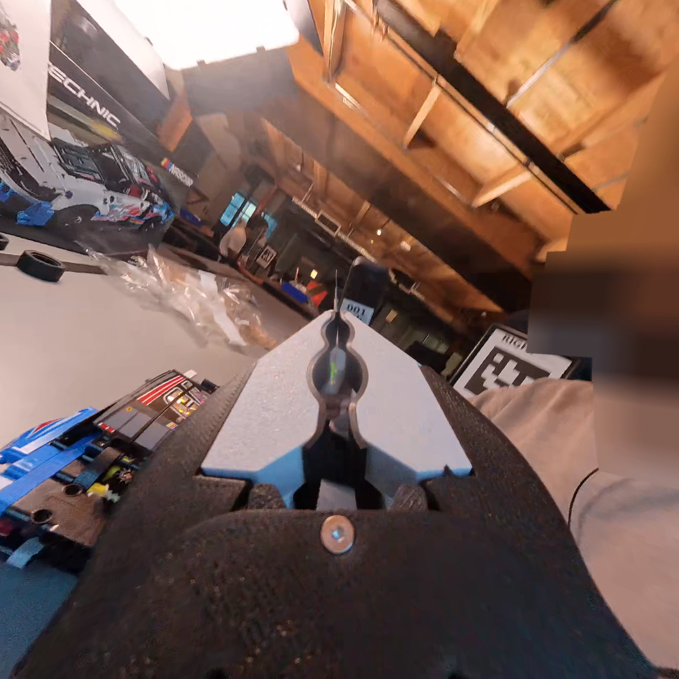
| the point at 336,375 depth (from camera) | 24.2 cm |
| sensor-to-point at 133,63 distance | 46.0 cm |
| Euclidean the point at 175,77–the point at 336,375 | 68.7 cm |
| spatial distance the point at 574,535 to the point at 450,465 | 26.8 cm |
